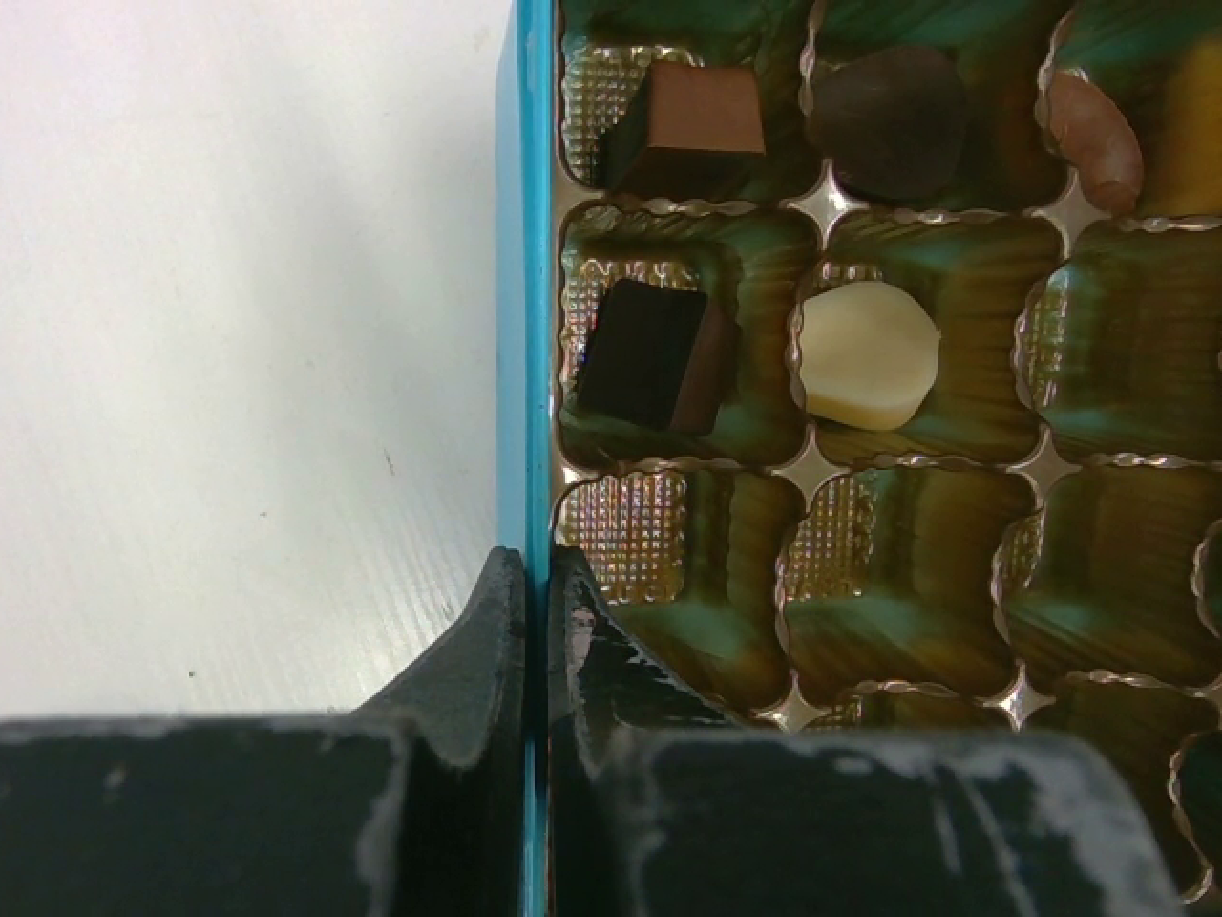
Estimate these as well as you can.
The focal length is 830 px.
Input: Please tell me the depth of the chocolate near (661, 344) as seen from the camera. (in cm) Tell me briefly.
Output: 19.5 cm or so.
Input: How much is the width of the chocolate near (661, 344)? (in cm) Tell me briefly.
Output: Around 3.7 cm, I'd say.
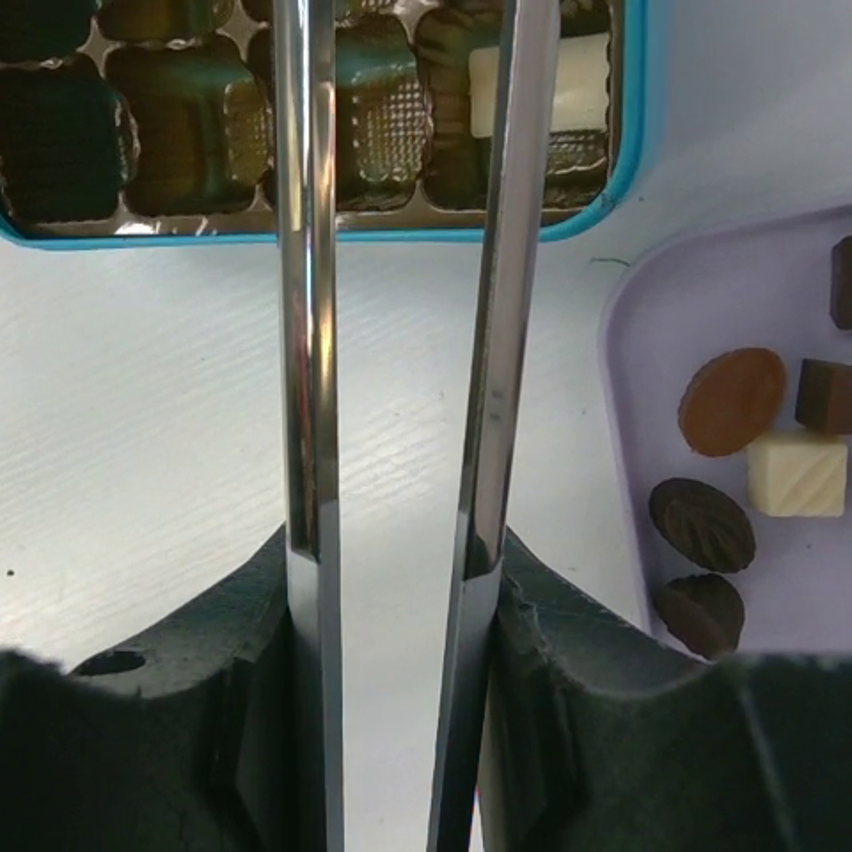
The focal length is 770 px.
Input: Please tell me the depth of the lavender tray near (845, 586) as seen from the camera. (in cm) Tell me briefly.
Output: 25.2 cm or so.
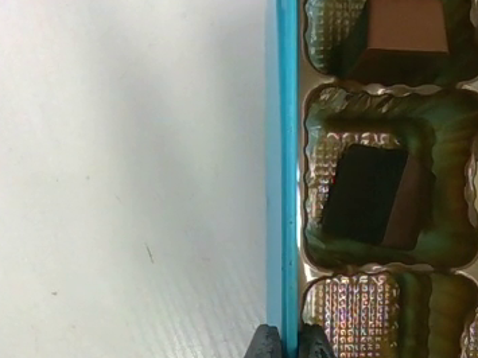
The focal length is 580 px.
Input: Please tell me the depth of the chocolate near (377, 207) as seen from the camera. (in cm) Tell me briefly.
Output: 18.4 cm or so.
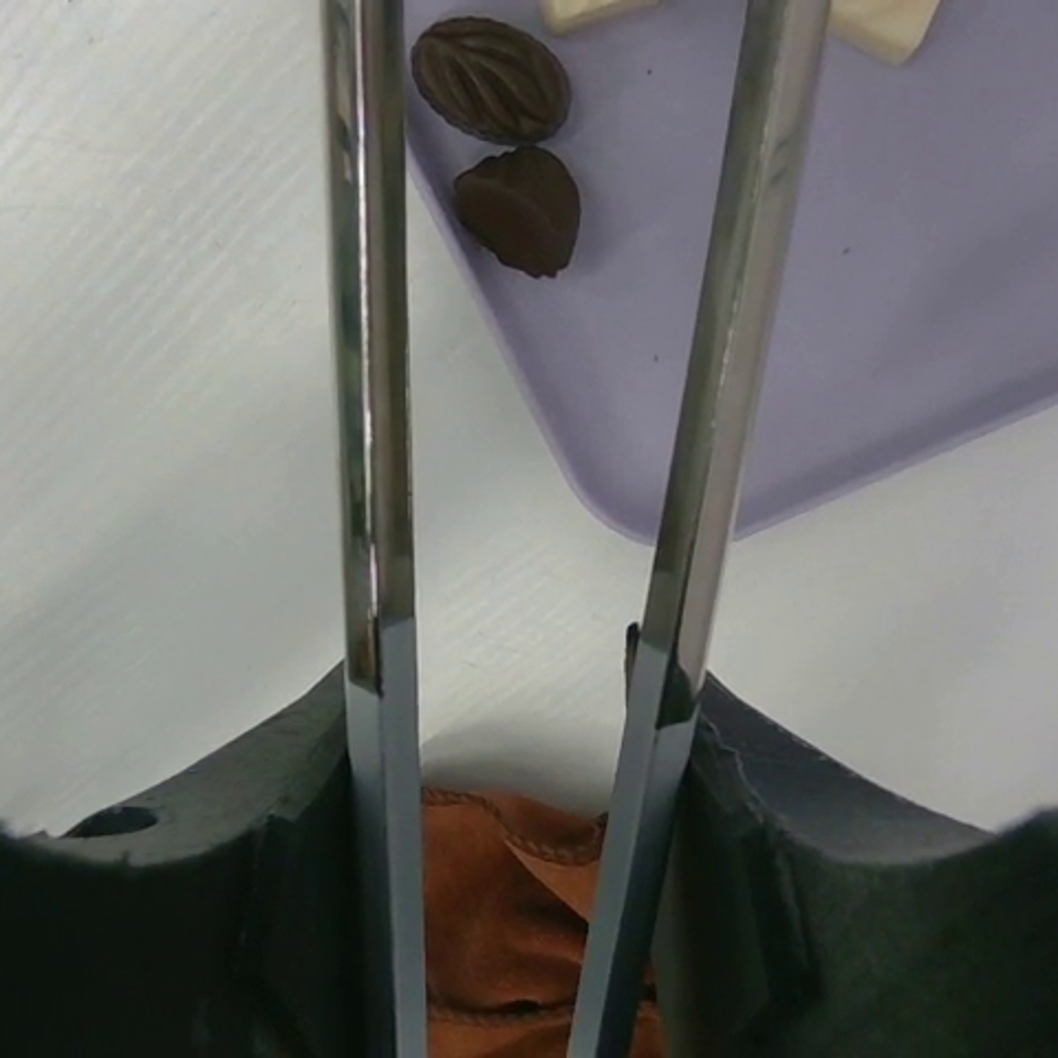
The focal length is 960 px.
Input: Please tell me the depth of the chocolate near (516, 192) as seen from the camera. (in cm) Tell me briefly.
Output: 20.2 cm or so.
